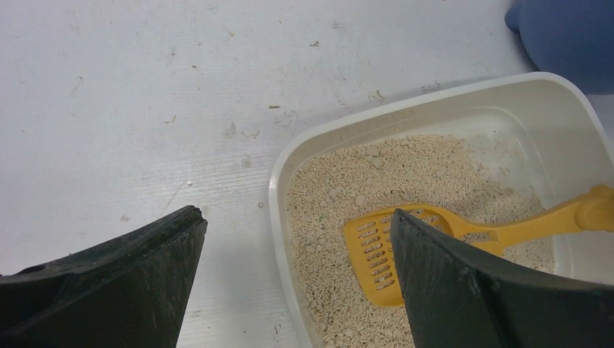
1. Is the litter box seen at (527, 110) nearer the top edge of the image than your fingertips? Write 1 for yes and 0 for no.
1.
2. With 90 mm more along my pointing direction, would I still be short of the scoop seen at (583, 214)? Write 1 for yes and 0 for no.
0
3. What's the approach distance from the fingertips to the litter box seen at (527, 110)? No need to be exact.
8 in.
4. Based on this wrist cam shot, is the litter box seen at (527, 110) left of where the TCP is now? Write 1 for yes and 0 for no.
0
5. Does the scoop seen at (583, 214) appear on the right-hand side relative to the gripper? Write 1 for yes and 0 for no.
1
